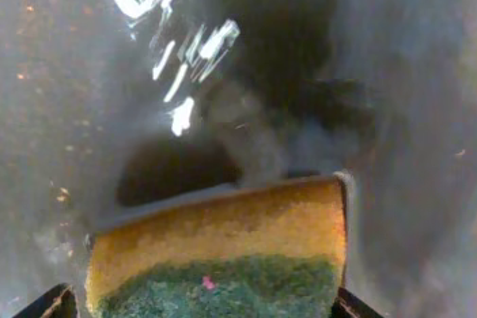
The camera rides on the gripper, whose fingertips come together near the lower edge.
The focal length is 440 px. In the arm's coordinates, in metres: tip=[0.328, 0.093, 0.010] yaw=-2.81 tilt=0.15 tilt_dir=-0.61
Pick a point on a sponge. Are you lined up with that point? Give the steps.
Sponge: at (215, 276)
Where the gripper would land: (196, 309)
Offset right in the image: about 0.004 m
Offset up in the image: about 0.015 m
Image right, in the arm's axes = (cos(yaw), sin(yaw)) = (cos(-2.81), sin(-2.81)) = (-0.946, -0.326)
Image up, in the arm's axes = (-sin(yaw), cos(yaw)) = (0.326, -0.946)
Move = offset right * image right + offset up * image up = 0.004 * (-0.946, -0.326) + 0.015 * (0.326, -0.946) = (0.001, -0.015) m
New position = tip + move = (0.328, 0.093) + (0.001, -0.015) = (0.329, 0.078) m
Length of the move = sqrt(0.001^2 + (-0.015)^2) = 0.015 m
Lined up (within 0.02 m)? 0.015 < 0.02, so yes
